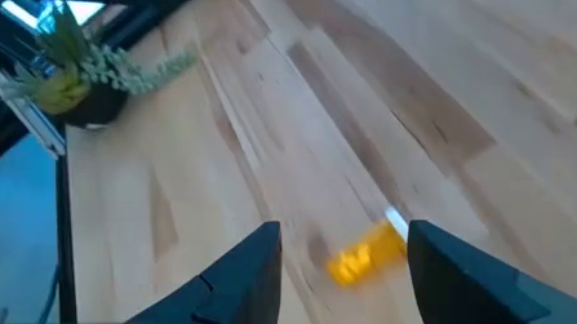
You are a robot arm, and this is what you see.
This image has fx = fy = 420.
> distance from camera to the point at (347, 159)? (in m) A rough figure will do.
0.35 meters
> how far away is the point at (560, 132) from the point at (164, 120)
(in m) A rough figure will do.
0.40 meters
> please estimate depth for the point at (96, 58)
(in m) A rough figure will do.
0.51 meters
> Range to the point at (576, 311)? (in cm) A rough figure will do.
6 centimeters
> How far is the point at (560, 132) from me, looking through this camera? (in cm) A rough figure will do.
27 centimeters
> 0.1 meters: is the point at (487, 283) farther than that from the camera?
no
